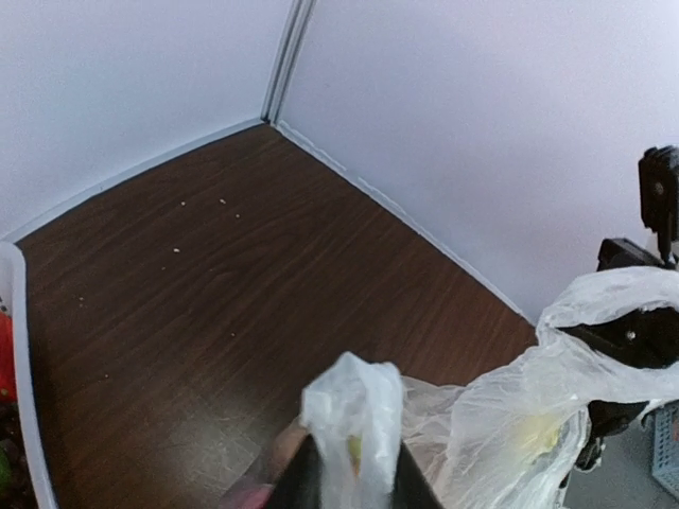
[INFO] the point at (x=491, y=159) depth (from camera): 51.9 centimetres
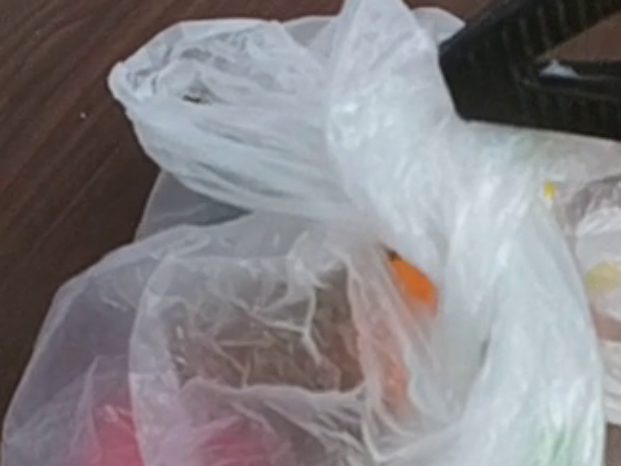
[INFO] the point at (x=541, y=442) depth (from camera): 9.1 centimetres
